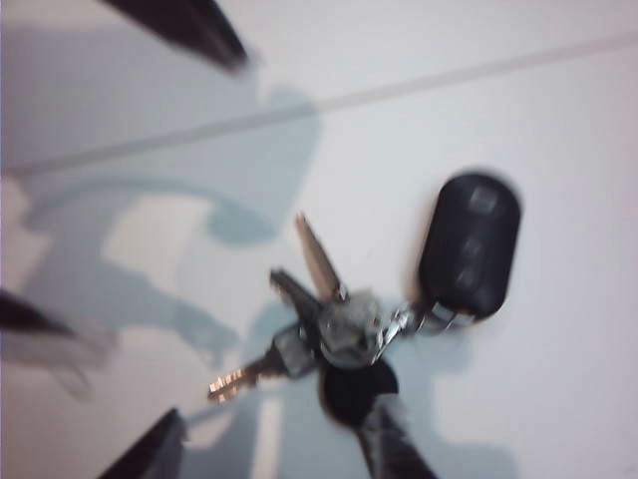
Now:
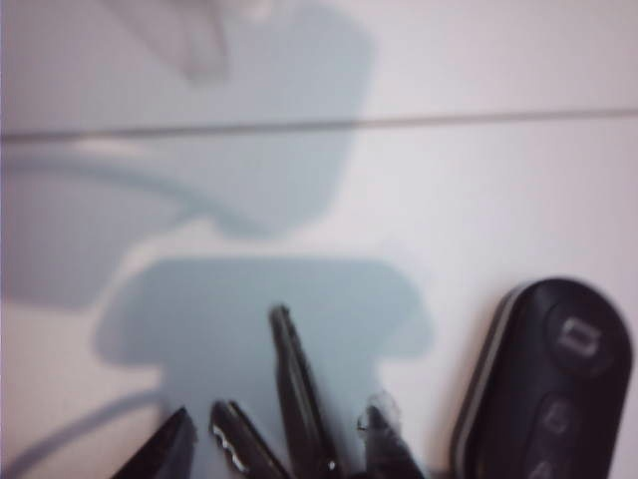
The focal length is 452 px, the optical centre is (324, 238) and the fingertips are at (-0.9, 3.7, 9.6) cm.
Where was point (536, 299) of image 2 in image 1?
[453, 187]
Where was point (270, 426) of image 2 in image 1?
[302, 277]
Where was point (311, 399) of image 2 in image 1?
[326, 259]
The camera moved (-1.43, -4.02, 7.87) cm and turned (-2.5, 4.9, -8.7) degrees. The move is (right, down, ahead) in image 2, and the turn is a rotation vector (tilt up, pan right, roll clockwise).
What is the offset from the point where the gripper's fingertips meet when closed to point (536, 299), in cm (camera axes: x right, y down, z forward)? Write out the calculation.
In image 1: (453, 187)
Lens distortion: small
Without the rotation = (453, 187) rotated by (2.5, -4.9, 8.7) degrees = (420, 185)
Parallax in x = 420 - 536 = -116 px
Pixels from centre = 420 - 324 = 96 px
Depth = (focal length * move right - pixels from centre * move ahead) / parallax = (452 * (-1.43) - 96 * 7.87) / (-116) = (-646.36 - 755.52) / (-116) = -1401.88 / (-116) = 12.1 cm
Right of the camera = (x - centre x) * depth / focal length = (536 - 324) * 12.1 / 452 = 5.7 cm
Down from the camera = (y - centre y) * depth / focal length = (299 - 238) * 12.1 / 452 = 1.6 cm
Offset = (right, down, depth) - fingertips = (5.7, 1.6, 12.1) - (-0.9, 3.7, 9.6) = (6.6, -2.1, 2.5) cm
Between the fingers? no
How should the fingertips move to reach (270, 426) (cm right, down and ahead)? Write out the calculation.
In image 1: (302, 277)
Lens distortion: small
Without the rotation = (302, 277) rotated by (2.5, -4.9, 8.7) degrees = (259, 251)
Parallax in y = 251 - 426 = -175 px
Pixels from centre = 251 - 238 = 13 px
Depth = (focal length * move down - pixels from centre * move ahead) / parallax = (452 * (-4.02) - 13 * 7.87) / (-175) = (-1817.04 - 102.31) / (-175) = -1919.35 / (-175) = 11.0 cm
Right of the camera = (x - centre x) * depth / focal length = (270 - 324) * 11.0 / 452 = -1.3 cm
Down from the camera = (y - centre y) * depth / focal length = (426 - 238) * 11.0 / 452 = 4.6 cm
Offset = (right, down, depth) - fingertips = (-1.3, 4.6, 11.0) - (-0.9, 3.7, 9.6) = (-0.4, 0.9, 1.4) cm
Between the fingers? maybe
